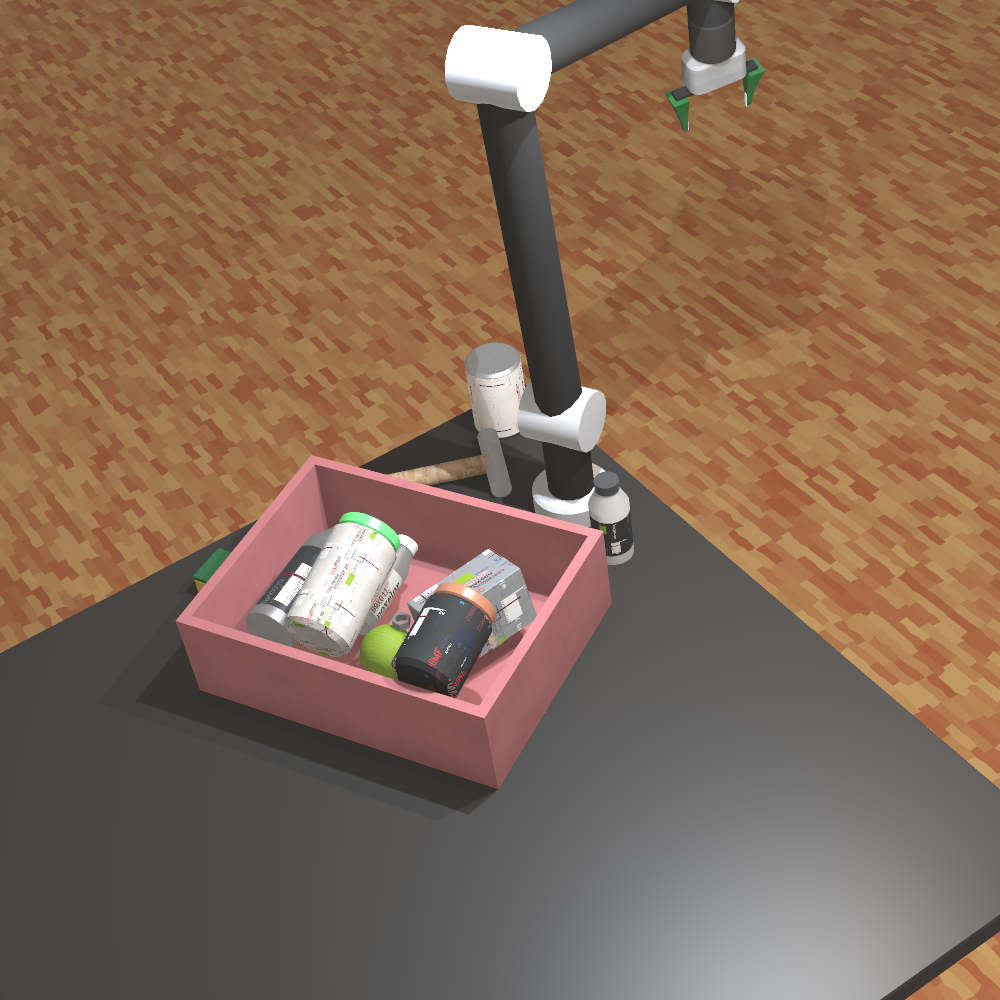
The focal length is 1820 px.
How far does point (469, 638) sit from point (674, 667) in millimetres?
270

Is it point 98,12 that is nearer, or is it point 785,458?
point 785,458

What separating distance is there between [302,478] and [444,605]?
1.134 ft

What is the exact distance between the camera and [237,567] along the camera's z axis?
2.146 metres

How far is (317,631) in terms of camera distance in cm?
202.6

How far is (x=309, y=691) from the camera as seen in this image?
2.045 metres

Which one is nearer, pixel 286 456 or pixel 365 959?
pixel 365 959

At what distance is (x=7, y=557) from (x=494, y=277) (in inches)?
48.53

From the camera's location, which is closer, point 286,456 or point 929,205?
point 286,456

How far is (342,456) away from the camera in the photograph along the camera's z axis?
3.681 meters

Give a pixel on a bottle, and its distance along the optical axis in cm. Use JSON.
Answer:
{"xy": [612, 517], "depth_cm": 217.4}

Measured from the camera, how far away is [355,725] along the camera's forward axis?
6.719ft

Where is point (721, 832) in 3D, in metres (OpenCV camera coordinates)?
(0.233, 0.350, 1.919)

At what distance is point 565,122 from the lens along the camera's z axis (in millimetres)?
4509

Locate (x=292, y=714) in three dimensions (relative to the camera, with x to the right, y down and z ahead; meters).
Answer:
(-0.239, 0.247, 2.097)

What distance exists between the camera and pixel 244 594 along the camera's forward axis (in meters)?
2.174

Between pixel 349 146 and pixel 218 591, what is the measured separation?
2.623 meters

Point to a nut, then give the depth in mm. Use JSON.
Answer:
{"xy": [399, 618], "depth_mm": 2110}

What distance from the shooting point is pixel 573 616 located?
207.9 cm
